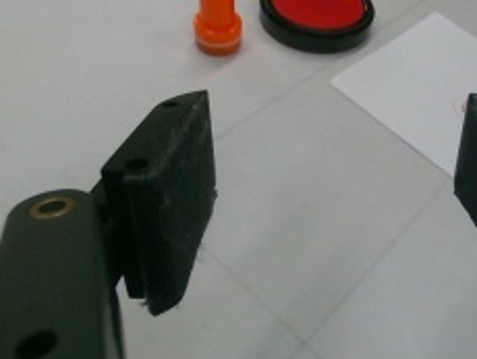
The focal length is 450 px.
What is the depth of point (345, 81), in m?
0.244
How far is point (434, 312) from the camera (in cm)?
17.1
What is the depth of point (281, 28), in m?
0.250
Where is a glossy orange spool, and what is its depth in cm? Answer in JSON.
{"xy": [216, 17], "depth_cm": 23.1}
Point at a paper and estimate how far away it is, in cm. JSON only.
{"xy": [411, 81], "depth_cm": 25.0}
